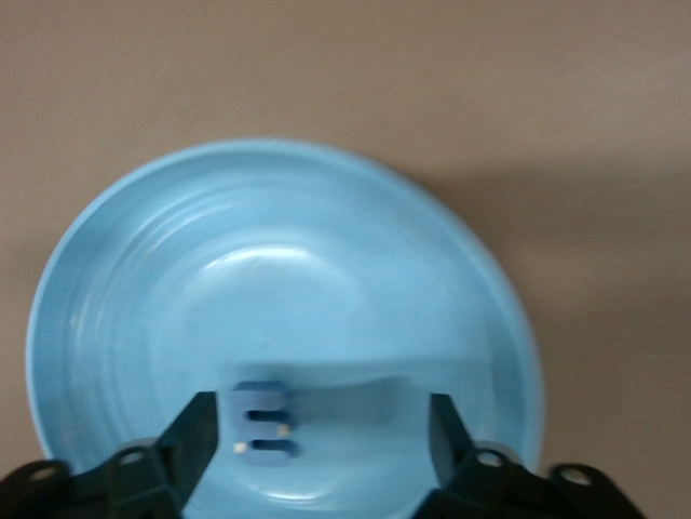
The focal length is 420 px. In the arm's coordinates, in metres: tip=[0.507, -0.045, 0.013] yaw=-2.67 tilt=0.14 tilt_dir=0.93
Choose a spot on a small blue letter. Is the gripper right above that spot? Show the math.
Small blue letter: pixel (261, 423)
Going straight down, the gripper lands at: (328, 405)
Gap right in the picture ≈ -0.028 m
Gap up in the picture ≈ -0.006 m
Picture right, in the arm's axes = (cos(yaw), sin(yaw)) = (cos(-2.67), sin(-2.67)) = (-0.891, -0.454)
Picture up, in the arm's axes = (-sin(yaw), cos(yaw)) = (0.454, -0.891)
Move = gap right × picture right + gap up × picture up = -0.028 × (-0.891, -0.454) + (-0.006) × (0.454, -0.891) = (0.022, 0.018) m
Goal = tip + move = (0.507, -0.045) + (0.022, 0.018) = (0.529, -0.027) m
Distance to move = √(0.022² + 0.018²) = 0.028 m
Lined up (within 0.02 m)? 0.028 ≥ 0.02, so no
